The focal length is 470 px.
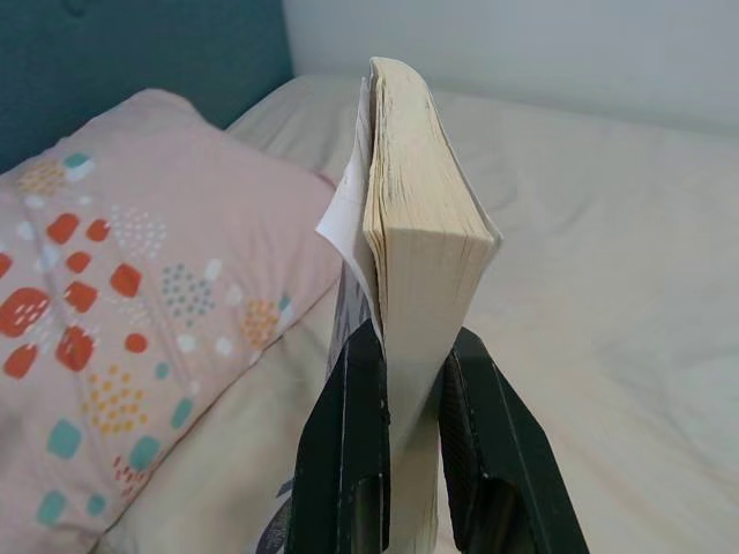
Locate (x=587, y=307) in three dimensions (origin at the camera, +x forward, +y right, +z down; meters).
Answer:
(0.531, 0.248, 0.041)

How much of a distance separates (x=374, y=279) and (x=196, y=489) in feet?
1.430

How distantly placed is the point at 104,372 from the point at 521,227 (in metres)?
0.509

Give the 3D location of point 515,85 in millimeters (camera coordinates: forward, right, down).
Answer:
(855, 268, -341)

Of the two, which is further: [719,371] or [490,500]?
[719,371]

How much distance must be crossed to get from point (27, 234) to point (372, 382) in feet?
1.604

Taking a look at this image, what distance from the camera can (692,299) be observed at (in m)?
0.530

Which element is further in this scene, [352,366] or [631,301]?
[631,301]

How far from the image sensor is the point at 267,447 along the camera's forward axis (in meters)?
0.455

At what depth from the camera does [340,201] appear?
97mm

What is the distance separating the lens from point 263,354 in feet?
1.719

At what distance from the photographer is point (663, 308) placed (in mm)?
523

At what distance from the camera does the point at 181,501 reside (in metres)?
0.427

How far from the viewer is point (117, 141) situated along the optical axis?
1.777ft

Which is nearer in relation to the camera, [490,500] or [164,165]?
[490,500]

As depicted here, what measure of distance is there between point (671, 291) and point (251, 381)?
0.489 meters

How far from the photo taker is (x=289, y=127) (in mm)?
841

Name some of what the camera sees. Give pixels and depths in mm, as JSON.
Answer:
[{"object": "thick paperback book", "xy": [422, 230], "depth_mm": 76}]
